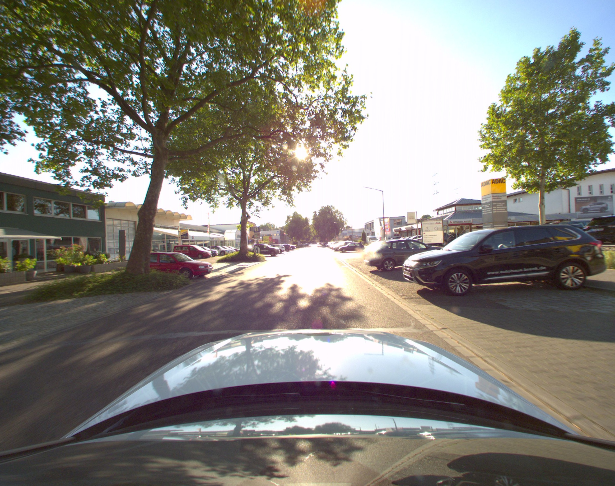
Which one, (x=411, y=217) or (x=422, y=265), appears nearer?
(x=422, y=265)

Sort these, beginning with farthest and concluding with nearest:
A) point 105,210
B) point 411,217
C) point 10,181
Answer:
point 411,217, point 105,210, point 10,181

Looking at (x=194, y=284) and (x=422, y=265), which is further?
(x=194, y=284)

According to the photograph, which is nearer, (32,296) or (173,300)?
(173,300)

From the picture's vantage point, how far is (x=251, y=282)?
988 centimetres

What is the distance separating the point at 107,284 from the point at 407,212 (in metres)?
33.2

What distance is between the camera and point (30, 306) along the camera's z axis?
22.7ft

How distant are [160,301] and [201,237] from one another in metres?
34.7

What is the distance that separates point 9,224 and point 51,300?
523 inches

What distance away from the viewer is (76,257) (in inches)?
581

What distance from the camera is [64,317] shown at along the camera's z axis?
5.67 m

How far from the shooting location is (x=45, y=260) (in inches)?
677

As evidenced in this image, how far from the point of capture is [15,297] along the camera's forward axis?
27.4 ft

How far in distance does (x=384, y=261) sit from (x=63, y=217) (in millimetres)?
28427

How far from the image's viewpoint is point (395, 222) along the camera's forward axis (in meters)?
70.7

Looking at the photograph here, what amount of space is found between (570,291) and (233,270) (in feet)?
52.1

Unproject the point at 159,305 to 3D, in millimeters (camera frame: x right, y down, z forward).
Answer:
(-4389, 1804, 6643)

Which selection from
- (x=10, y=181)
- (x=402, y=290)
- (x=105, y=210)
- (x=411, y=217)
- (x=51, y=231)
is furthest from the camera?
(x=411, y=217)

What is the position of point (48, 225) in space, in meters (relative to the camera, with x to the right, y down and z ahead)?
(-19.53, -1.18, 17.09)

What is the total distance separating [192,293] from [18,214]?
17263mm

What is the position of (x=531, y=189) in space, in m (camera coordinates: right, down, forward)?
(17.50, -4.07, 18.30)

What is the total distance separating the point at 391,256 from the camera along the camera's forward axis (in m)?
11.3

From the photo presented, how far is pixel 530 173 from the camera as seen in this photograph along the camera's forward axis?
17.1 metres
